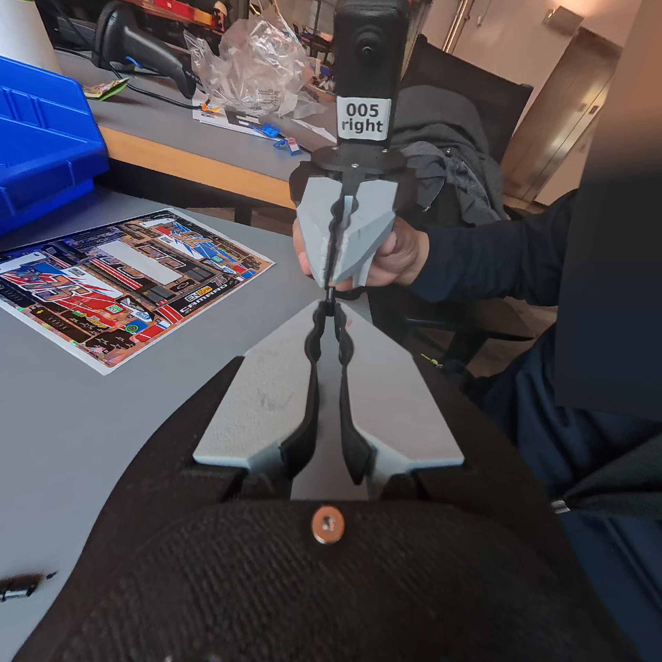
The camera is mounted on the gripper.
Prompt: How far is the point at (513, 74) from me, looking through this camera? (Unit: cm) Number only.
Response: 435.2

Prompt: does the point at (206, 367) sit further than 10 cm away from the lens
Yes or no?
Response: Yes

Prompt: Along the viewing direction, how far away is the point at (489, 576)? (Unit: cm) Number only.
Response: 4.4

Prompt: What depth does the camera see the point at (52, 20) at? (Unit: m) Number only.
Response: 0.535

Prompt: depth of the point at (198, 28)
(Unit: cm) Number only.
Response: 324.5

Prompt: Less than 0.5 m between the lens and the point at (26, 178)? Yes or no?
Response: Yes

